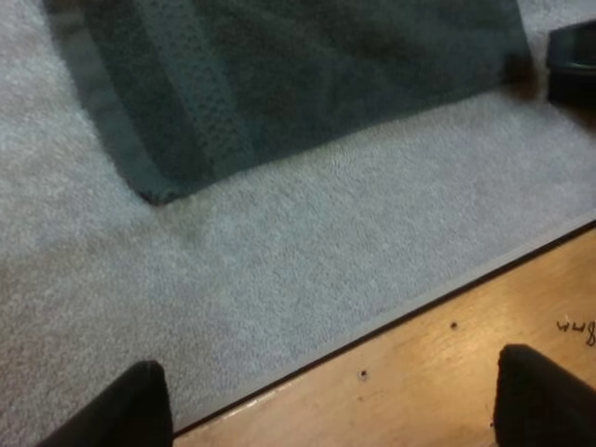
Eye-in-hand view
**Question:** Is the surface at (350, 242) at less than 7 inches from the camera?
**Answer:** No

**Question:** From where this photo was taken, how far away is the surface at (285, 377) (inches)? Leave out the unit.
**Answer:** 12.3

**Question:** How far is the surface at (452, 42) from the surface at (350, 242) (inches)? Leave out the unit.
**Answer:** 5.9

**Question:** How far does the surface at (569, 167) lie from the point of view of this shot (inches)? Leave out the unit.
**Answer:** 15.6

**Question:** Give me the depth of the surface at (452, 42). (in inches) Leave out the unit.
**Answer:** 14.5

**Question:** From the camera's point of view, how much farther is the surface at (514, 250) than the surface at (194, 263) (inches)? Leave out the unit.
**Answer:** 2.9

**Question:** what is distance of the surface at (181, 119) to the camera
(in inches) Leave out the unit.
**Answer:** 11.9

